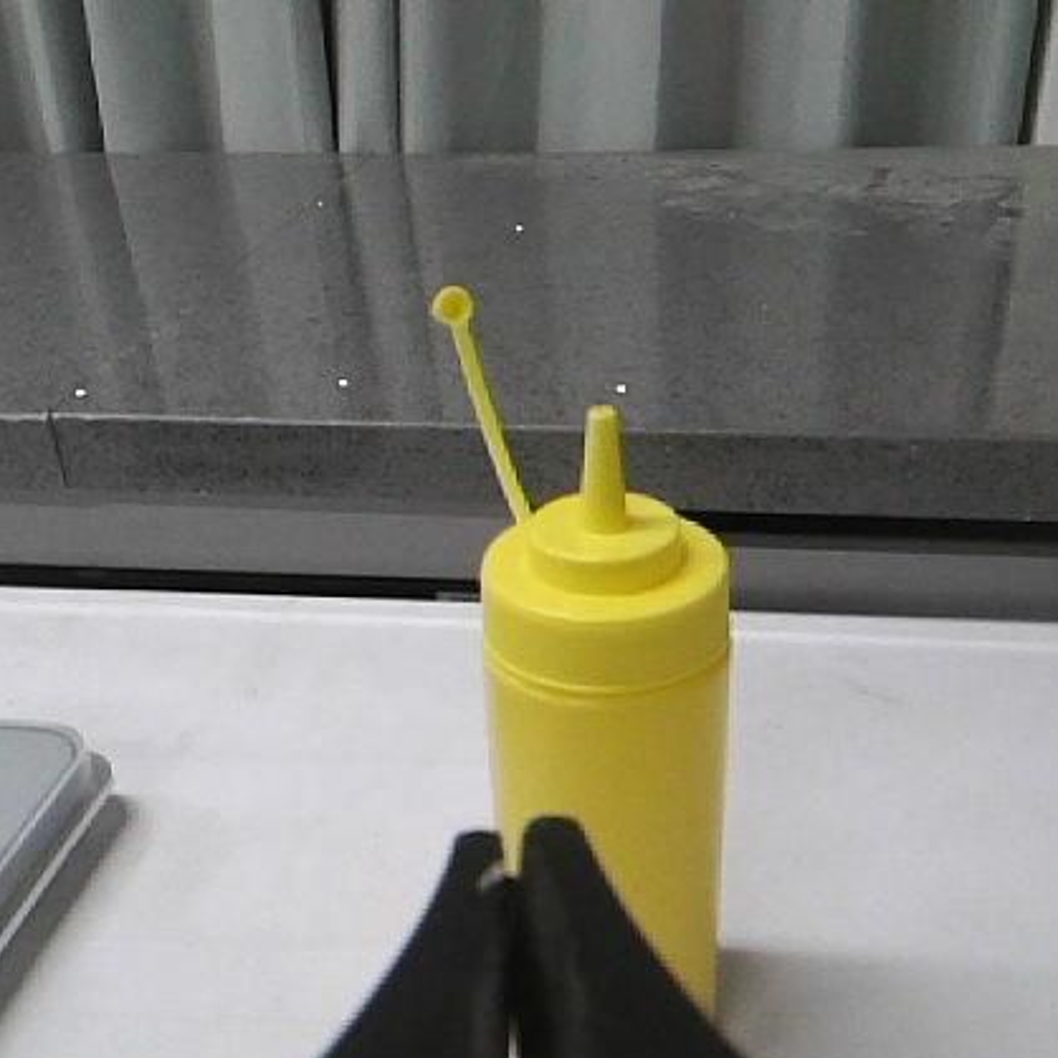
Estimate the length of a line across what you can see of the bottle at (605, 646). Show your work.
Real span ≈ 5.5 cm
Endpoints: (486, 661), (727, 632)
Apparent span = √((727 - 486)² + (661 - 632)²) = 243 px
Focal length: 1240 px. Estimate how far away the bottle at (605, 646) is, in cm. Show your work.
Distance from the camera = focal length · real span / apparent span = 1240 · 5.5 / 243 = 28.1 cm
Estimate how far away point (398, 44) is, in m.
1.10
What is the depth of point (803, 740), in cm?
49.1
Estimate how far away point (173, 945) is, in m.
0.41
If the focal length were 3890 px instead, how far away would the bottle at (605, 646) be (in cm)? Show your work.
Distance from the camera = focal length · real span / apparent span = 3890 · 5.5 / 243 = 88.0 cm
